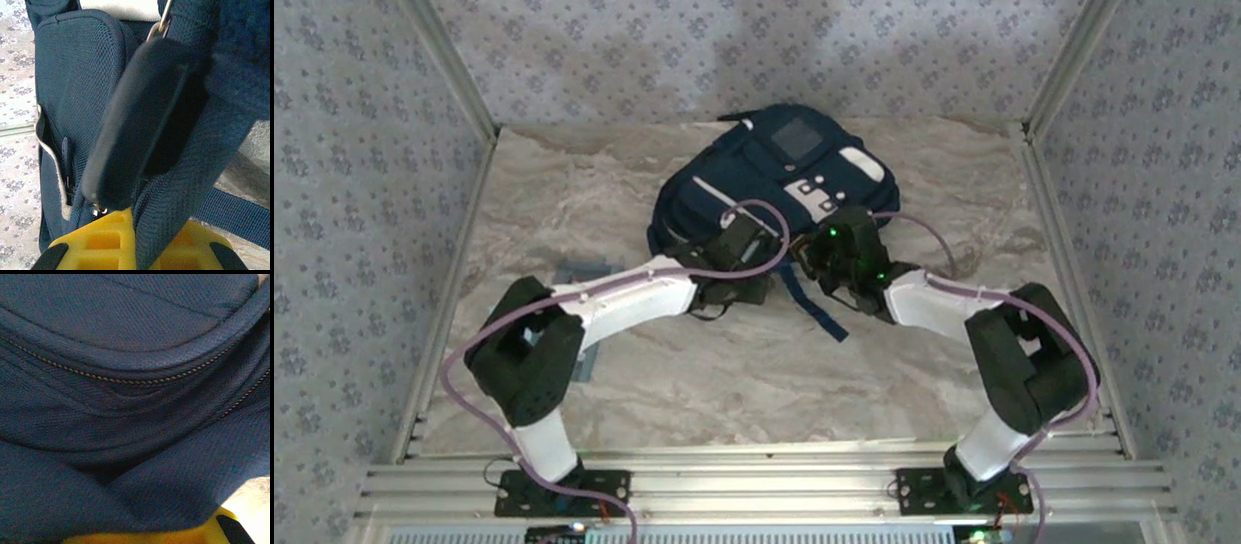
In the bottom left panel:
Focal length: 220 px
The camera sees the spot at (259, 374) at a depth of 11cm.
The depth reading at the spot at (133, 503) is 7cm.
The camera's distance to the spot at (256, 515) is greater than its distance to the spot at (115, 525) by 10cm.
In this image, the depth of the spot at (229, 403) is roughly 11cm.
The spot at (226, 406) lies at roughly 11cm from the camera.
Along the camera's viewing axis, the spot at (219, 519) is 6cm out.
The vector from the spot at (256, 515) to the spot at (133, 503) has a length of 14cm.
